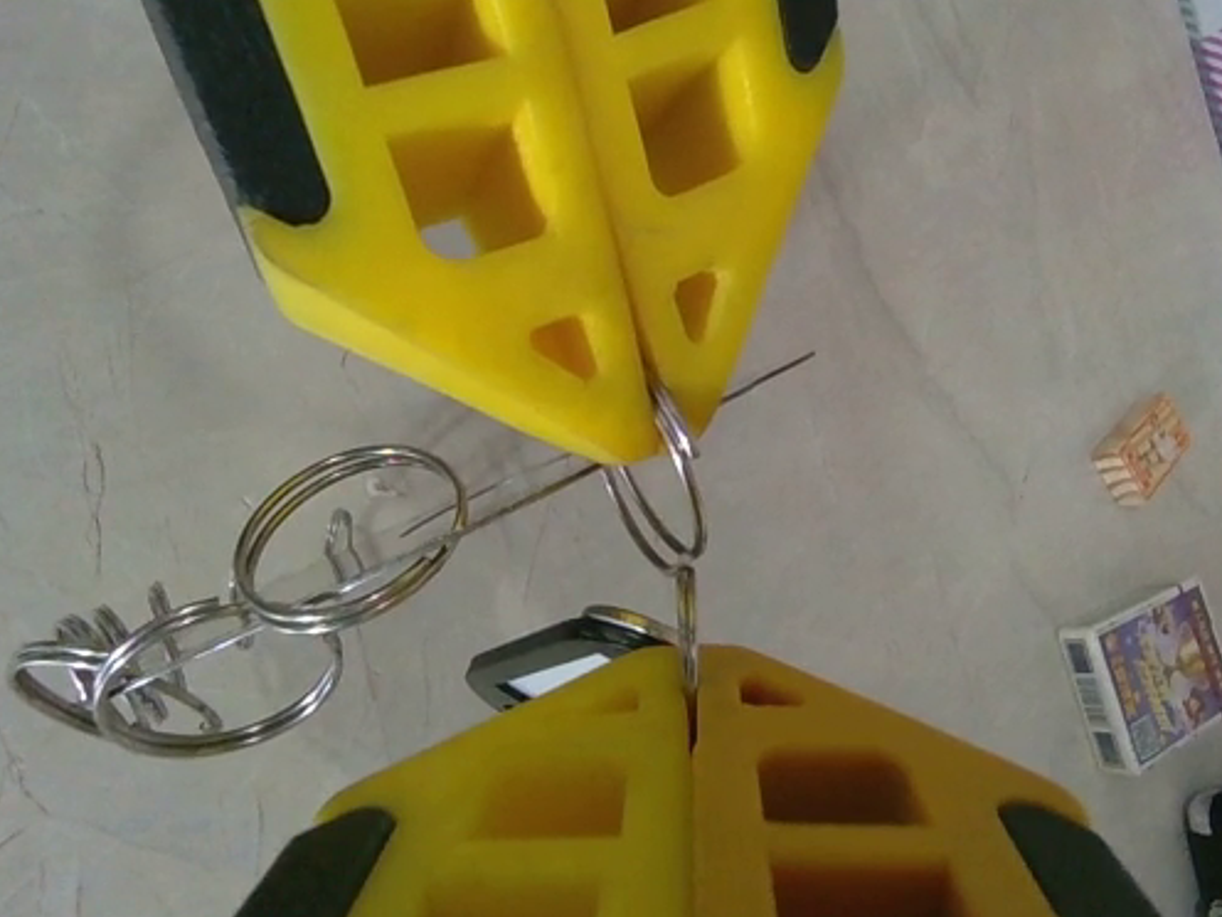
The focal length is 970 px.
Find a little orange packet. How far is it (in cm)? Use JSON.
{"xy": [1144, 449], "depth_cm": 45.5}
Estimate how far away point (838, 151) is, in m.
0.422
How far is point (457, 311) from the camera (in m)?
0.073
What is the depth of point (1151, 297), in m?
0.524
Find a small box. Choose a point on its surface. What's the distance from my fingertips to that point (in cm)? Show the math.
Where the fingertips would meet: pixel (691, 706), depth ≈ 9.3 cm
Small box: pixel (1154, 671), depth ≈ 40.7 cm
Ahead = object depth - fingertip depth = 40.7 - 9.3 = 31.4 cm
Right of the fingertips ≈ 20.1 cm
Down from the fingertips ≈ 10.5 cm
Distance = sqrt(ahead^2 + right^2 + down^2) = sqrt(31.4^2 + 20.1^2 + 10.5^2) = 38.7 cm
